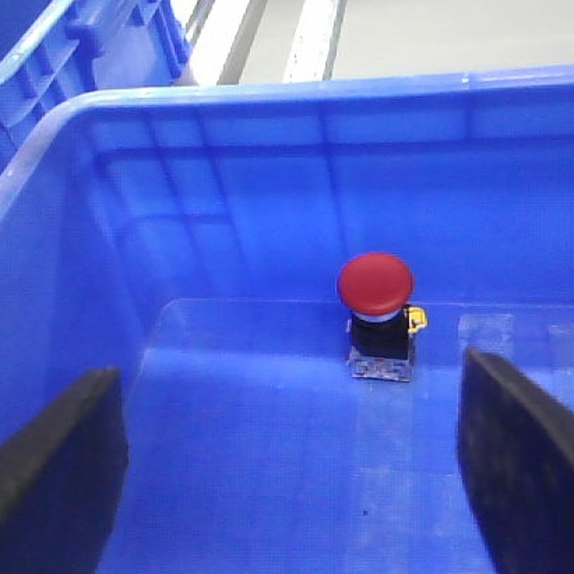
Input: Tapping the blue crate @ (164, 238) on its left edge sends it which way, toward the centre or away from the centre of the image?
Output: Toward the centre.
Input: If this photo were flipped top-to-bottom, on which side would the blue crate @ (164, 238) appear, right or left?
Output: Left.
